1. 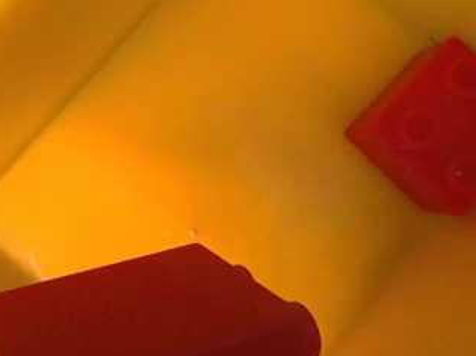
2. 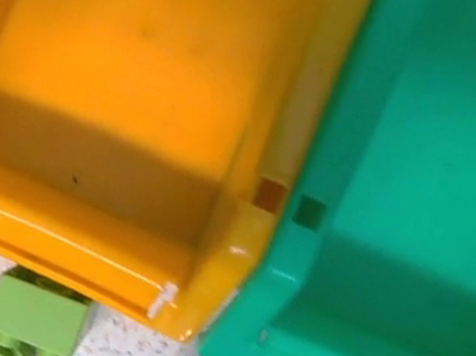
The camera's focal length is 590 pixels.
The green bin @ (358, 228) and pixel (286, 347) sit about 6.2 cm from each other.
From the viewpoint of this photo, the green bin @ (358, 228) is 22.3 cm away.
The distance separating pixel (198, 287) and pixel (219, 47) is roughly 9.5 cm.
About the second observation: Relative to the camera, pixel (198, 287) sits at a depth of 16.4 cm.
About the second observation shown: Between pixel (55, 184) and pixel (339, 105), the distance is 11.8 cm.
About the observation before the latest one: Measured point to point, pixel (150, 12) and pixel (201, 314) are 9.8 cm apart.
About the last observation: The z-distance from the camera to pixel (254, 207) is 14.5 cm.
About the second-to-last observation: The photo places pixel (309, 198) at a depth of 16.6 cm.
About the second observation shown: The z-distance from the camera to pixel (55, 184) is 21.5 cm.
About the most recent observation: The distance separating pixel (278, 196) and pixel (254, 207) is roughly 0.6 cm.
